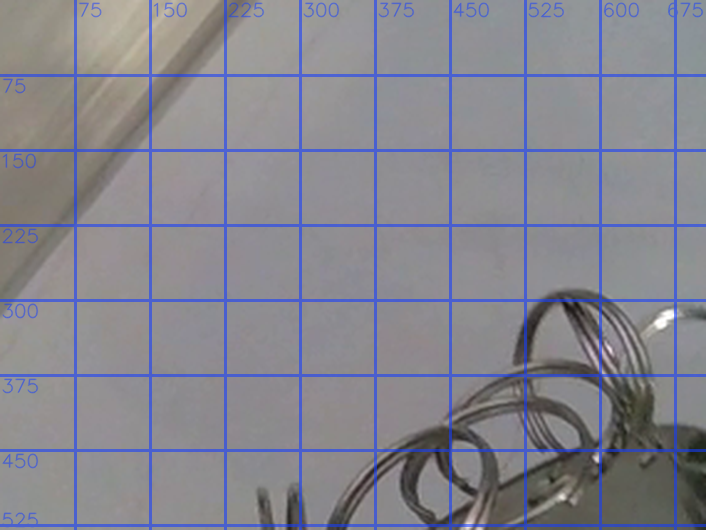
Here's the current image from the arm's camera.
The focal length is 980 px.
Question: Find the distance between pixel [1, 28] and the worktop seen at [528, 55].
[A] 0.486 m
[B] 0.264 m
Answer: B

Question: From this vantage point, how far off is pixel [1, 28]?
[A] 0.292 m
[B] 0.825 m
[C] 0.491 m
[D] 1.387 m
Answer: C

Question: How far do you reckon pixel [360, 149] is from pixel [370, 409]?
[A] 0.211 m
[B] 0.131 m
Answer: B

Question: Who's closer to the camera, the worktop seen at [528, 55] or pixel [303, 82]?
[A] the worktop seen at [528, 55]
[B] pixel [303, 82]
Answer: A

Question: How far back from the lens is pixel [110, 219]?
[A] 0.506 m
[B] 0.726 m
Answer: A

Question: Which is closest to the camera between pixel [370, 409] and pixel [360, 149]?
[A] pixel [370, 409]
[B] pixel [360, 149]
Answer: A

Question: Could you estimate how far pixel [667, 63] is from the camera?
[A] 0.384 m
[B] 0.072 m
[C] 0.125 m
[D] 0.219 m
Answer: A

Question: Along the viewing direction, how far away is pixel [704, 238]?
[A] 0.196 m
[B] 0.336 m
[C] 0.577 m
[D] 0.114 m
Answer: B

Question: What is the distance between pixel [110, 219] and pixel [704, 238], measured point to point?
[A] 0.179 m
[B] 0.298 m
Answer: B

